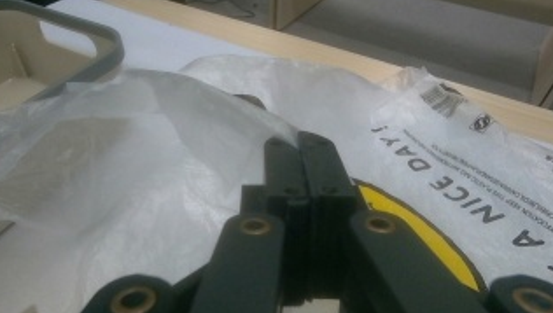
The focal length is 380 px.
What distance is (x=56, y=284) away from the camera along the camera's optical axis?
0.25 m

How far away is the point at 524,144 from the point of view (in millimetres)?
278

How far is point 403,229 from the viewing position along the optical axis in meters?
0.07

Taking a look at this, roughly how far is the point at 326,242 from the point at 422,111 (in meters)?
0.29

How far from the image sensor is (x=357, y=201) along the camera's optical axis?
0.08m

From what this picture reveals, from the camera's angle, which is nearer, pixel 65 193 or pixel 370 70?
pixel 65 193

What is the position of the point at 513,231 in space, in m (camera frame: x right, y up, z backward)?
(0.153, -0.048, -0.253)

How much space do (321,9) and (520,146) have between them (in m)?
2.02

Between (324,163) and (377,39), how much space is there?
1.99 m

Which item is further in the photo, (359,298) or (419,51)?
(419,51)

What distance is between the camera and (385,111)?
1.112 feet

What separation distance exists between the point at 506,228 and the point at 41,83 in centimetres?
46.0

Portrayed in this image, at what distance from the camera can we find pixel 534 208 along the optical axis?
0.26m

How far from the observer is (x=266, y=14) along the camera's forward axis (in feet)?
6.59

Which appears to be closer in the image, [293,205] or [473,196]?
[293,205]

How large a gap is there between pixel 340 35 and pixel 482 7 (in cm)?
68.6

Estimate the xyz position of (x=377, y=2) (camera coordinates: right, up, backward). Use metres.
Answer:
(0.595, 0.914, -2.232)

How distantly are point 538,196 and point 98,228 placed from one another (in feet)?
1.00

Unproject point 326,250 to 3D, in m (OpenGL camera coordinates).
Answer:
(0.010, -0.019, -0.080)

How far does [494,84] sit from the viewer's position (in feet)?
5.55

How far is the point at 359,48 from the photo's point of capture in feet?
6.07

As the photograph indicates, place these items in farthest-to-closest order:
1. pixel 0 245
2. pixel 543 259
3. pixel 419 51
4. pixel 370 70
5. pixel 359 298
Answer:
pixel 419 51 > pixel 370 70 > pixel 0 245 > pixel 543 259 > pixel 359 298

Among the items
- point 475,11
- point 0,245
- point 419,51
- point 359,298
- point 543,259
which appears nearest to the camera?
point 359,298
